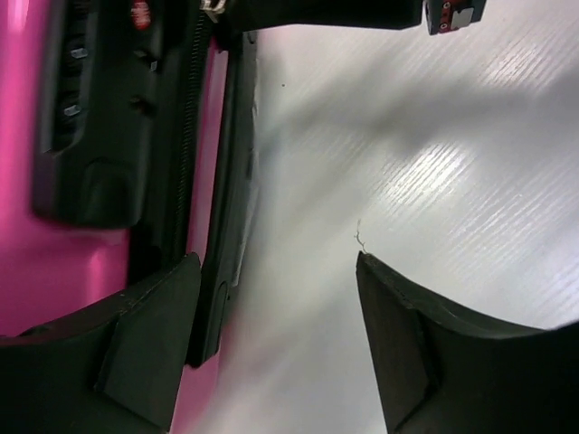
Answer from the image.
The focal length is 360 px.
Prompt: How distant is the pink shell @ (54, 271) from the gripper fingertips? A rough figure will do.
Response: 8 centimetres.

